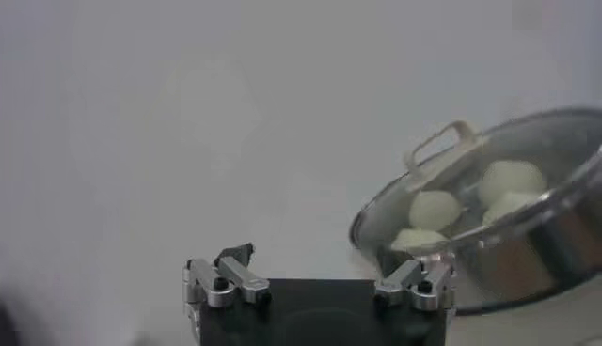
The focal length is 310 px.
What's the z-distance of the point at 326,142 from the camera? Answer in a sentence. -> The range from the camera to the point at 326,142 is 59.1 cm.
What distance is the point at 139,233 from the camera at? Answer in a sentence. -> The point at 139,233 has a depth from the camera of 59.0 cm.
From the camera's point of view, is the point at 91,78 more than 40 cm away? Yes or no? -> yes
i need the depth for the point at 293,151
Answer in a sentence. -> The point at 293,151 appears at a camera distance of 59.0 cm.
